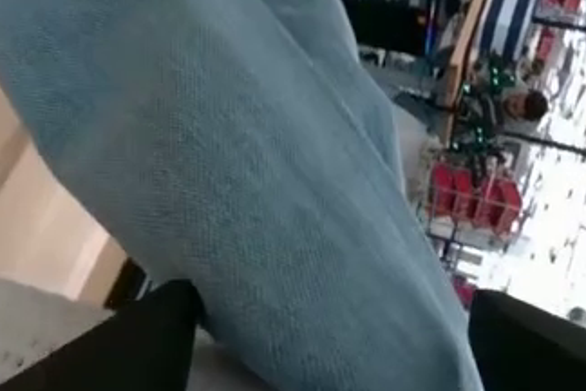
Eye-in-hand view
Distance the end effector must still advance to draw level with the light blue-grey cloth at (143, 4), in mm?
36
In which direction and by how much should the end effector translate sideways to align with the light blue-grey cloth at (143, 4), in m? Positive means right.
-0.036
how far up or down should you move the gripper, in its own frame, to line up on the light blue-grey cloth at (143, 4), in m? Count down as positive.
-0.055
